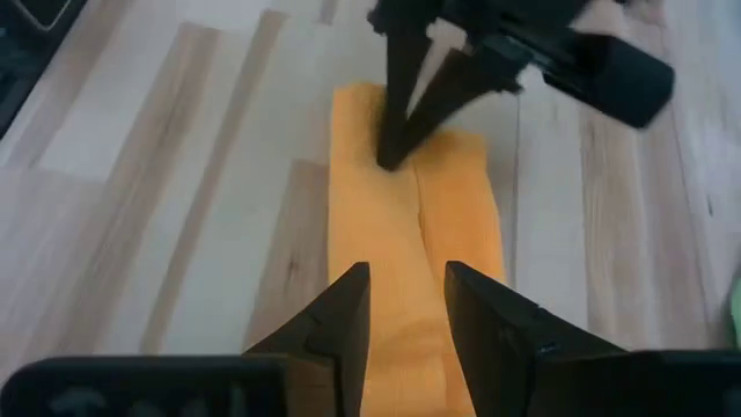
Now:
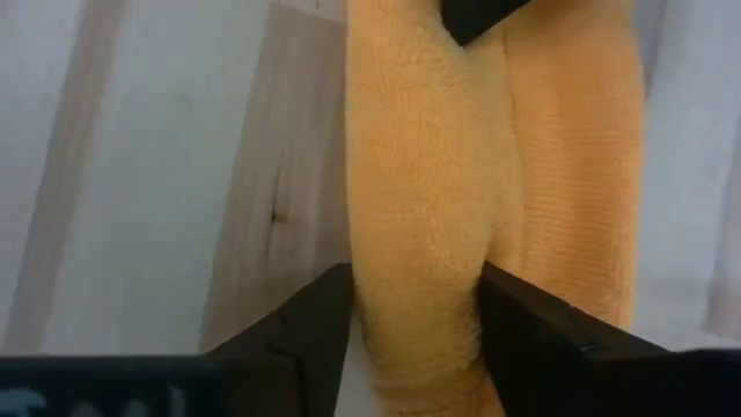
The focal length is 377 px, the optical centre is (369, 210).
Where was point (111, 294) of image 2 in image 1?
[205, 307]
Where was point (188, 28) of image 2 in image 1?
[254, 180]
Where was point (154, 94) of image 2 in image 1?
[236, 209]
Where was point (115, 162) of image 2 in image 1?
[215, 241]
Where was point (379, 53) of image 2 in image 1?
[343, 185]
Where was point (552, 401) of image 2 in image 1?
on the gripper
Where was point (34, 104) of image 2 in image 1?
[183, 216]
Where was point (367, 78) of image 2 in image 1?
[338, 197]
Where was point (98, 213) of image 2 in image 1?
[205, 265]
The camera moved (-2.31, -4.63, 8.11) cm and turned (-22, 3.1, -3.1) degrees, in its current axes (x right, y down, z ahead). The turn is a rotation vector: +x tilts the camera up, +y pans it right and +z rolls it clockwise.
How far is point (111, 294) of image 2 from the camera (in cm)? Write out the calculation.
Same point in image 1: (205, 307)
Lens distortion: small
Without the rotation = (205, 307) rotated by (22, -3.1, 3.1) degrees = (182, 151)
Shift in y = 151 − 294 = -143 px
Pixels from centre = 151 − 210 = -59 px
Depth = (focal length × move down − pixels from centre × move ahead) / shift = (377 × (-4.63) − (-59) × 8.11) / (-143) = (-1745.51 − (-478.49)) / (-143) = -1267.02 / (-143) = 8.9 cm
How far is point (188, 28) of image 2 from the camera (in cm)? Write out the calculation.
Same point in image 1: (254, 180)
Lens distortion: small
Without the rotation = (254, 180) rotated by (22, -3.1, 3.1) degrees = (222, 11)
Shift in x = 222 − 188 = 34 px
Pixels from centre = 222 − 369 = -147 px
Depth = (focal length × move right − pixels from centre × move ahead) / shift = (377 × (-2.31) − (-147) × 8.11) / 34 = (-870.87 − (-1192.17)) / 34 = 321.3 / 34 = 9.5 cm
